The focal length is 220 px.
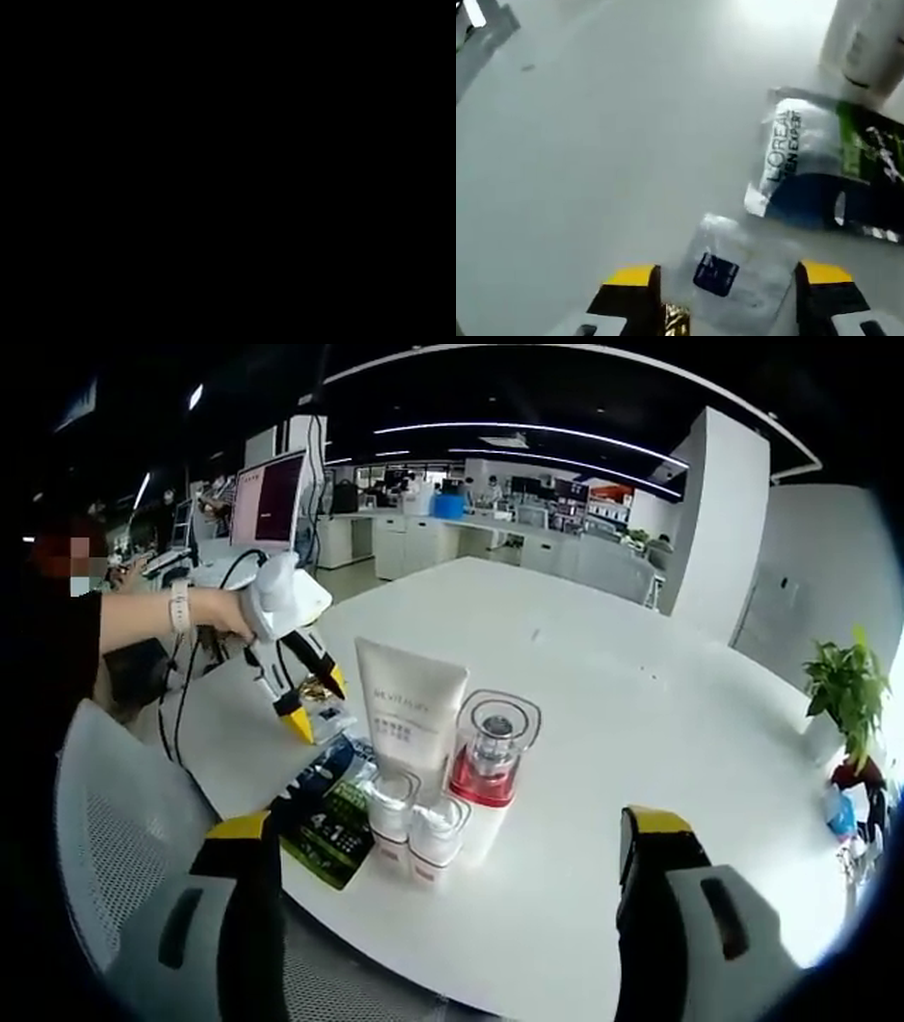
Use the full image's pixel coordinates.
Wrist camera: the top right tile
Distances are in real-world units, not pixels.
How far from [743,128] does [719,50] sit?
0.106 meters

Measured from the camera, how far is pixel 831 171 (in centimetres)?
12.5

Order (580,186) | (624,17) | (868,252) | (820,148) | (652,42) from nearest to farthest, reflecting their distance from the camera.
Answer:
(868,252) → (820,148) → (580,186) → (652,42) → (624,17)

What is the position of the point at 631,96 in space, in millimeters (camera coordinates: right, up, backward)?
(-47, 66, -195)

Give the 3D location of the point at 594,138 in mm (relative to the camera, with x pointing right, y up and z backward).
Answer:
(-76, 25, -181)

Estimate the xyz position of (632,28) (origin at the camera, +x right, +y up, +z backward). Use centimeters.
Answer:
(-7.7, 19.7, -26.6)

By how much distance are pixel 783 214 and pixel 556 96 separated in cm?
26.6

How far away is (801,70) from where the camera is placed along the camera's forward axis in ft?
0.572

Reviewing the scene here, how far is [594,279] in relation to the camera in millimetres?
129

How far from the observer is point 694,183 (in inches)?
5.71

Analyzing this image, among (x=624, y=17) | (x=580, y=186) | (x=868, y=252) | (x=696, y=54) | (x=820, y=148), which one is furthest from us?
(x=624, y=17)

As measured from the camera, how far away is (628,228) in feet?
0.461

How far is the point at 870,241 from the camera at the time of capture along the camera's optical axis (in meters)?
0.100

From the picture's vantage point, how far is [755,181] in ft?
0.445

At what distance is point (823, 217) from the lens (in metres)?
0.115

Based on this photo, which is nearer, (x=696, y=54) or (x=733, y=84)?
(x=733, y=84)

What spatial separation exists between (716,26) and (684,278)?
26.7 cm

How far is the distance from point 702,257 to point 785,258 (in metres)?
0.049

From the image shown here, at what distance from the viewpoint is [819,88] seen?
6.32 inches

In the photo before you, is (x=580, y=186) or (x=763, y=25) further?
(x=763, y=25)

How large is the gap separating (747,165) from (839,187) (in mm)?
67

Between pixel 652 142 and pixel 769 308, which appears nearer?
pixel 769 308

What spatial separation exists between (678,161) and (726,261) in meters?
0.074
